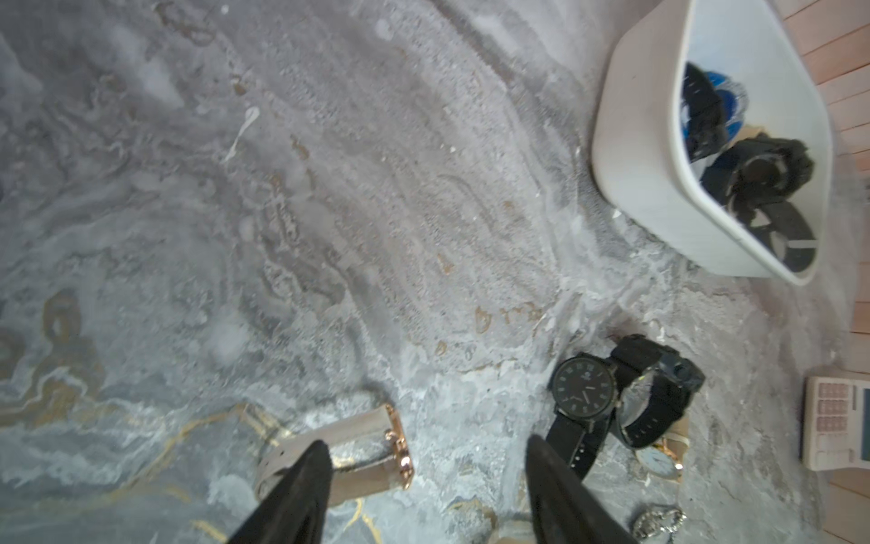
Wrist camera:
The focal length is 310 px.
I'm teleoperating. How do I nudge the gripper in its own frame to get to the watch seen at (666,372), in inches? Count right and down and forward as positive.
+6.5, +2.4, +3.8
